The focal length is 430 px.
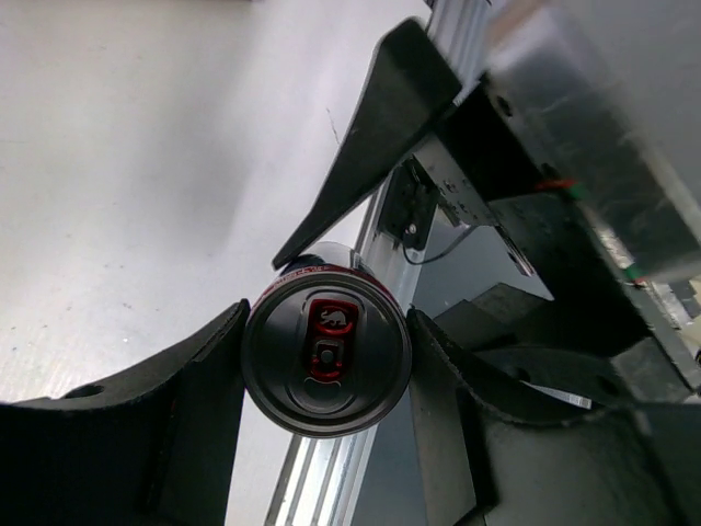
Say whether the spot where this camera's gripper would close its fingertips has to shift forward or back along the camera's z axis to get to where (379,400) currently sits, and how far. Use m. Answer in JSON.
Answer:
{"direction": "back", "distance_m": 0.020}

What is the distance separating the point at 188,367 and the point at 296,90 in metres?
0.376

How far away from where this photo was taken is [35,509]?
5.1cm

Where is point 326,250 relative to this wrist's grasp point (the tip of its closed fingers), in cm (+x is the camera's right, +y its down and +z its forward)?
(-0.3, -2.4, 2.2)

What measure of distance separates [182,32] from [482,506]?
1.295 feet

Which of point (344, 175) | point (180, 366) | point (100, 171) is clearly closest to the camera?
point (180, 366)

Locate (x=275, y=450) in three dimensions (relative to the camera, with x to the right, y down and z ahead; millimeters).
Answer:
(-67, 169, 391)

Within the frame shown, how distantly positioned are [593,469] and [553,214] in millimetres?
80

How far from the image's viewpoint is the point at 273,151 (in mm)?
397

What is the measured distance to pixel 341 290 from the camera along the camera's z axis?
4.96 inches

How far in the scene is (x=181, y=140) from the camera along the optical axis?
1.137ft

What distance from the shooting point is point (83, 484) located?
0.189 feet

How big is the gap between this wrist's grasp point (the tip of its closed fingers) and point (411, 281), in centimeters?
35.7

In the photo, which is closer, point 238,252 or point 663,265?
point 663,265

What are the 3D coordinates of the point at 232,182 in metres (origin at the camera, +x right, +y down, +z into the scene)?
(-0.101, -0.072, 0.372)

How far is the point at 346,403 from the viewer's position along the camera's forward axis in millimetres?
130

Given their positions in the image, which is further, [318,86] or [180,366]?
[318,86]

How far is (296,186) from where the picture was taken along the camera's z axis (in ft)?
1.348

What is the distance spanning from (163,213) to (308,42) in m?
0.225

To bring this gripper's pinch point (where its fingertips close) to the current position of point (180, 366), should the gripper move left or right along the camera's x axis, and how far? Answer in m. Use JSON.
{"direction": "left", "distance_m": 0.030}

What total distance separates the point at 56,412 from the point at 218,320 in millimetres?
75

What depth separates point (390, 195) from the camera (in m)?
0.471

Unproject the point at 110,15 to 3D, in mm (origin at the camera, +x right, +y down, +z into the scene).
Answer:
(-178, -186, 316)

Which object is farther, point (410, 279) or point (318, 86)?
point (410, 279)

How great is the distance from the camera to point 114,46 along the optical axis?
0.318 meters

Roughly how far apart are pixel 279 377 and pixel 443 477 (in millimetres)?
55

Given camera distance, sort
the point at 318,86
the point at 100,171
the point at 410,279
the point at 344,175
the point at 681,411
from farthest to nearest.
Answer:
the point at 410,279
the point at 318,86
the point at 100,171
the point at 344,175
the point at 681,411
